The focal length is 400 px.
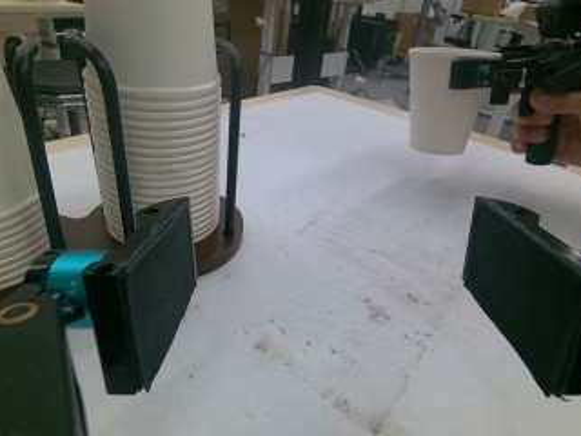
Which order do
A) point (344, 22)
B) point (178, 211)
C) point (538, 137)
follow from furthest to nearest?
point (344, 22)
point (538, 137)
point (178, 211)

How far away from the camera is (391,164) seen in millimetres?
447

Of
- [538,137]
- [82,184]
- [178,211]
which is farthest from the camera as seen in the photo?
[538,137]

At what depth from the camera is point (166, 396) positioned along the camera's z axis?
183 millimetres

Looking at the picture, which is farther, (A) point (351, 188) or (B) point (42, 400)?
(A) point (351, 188)

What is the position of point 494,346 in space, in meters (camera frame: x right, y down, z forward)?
(0.121, 0.076, 0.231)

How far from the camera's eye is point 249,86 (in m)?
2.718

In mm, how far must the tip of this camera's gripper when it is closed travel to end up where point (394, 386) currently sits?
125

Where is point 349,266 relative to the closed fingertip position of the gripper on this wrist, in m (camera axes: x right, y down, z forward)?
(0.031, 0.027, 0.166)

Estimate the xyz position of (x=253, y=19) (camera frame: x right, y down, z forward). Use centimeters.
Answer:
(-23.3, -125.1, 247.2)

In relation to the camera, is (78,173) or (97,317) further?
(78,173)

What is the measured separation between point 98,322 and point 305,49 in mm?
1479

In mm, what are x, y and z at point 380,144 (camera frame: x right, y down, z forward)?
(114, -93, 496)

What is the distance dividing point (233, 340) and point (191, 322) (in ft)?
0.087

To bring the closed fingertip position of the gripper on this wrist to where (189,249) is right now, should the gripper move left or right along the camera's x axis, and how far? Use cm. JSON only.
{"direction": "left", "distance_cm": 3.7}

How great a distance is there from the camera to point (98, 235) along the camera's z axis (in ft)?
0.867

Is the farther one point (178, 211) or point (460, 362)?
point (460, 362)

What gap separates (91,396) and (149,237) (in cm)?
13.9

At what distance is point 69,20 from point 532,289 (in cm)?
198.0

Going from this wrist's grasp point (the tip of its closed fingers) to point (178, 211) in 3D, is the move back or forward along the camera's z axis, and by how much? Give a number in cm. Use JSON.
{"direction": "back", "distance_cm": 1.8}

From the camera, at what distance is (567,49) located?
316mm

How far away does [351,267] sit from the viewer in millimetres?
278

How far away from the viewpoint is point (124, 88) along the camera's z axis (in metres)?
0.199

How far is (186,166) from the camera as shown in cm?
23.0

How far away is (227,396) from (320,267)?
0.114m

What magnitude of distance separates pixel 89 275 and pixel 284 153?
1.246 feet

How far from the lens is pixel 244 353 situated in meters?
0.208
